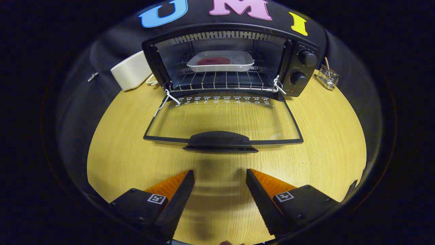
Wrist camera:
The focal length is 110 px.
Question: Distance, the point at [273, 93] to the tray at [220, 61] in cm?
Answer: 14.7

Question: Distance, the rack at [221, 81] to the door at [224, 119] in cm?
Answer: 10.2

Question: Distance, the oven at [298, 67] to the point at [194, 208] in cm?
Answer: 34.3

